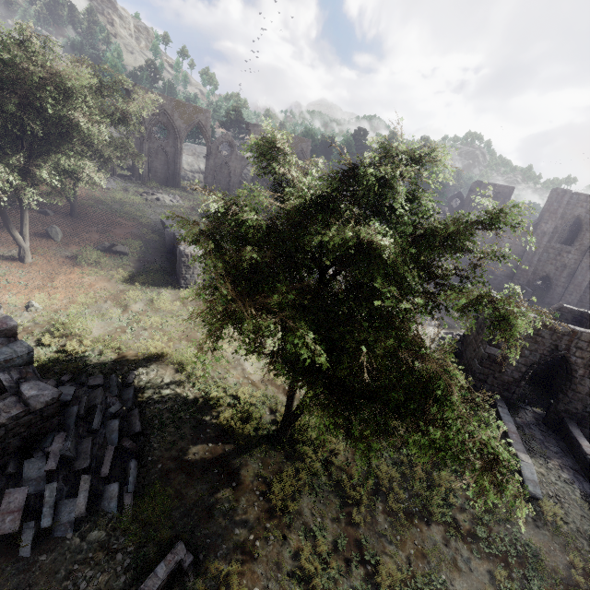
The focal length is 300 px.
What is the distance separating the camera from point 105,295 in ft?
49.1

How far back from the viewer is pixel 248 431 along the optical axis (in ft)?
34.4

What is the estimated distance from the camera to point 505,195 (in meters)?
50.2

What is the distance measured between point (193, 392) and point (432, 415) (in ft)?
28.6

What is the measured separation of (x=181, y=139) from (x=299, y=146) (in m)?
17.5

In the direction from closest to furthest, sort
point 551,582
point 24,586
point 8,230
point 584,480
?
point 24,586, point 551,582, point 584,480, point 8,230

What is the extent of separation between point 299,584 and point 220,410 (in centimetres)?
525

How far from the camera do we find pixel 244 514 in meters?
8.04

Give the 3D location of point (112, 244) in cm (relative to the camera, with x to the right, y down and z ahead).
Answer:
(-1135, -313, 1839)

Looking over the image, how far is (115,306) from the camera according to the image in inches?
572

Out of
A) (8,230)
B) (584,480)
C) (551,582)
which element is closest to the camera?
(551,582)

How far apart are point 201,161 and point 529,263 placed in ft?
163

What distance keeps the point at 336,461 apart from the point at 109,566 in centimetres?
683

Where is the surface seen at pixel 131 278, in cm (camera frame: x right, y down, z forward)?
(-942, -93, 1698)

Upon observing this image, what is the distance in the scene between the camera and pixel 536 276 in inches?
1206

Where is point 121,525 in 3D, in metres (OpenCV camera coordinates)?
(-4.05, 5.38, 6.88)

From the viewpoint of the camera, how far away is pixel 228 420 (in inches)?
415

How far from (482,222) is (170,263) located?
18.5 metres

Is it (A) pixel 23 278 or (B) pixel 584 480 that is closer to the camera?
(B) pixel 584 480

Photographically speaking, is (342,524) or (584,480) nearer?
(342,524)

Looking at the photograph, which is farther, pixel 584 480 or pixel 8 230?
pixel 8 230

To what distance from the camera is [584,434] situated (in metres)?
14.5

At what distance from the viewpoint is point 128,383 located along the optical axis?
10633mm
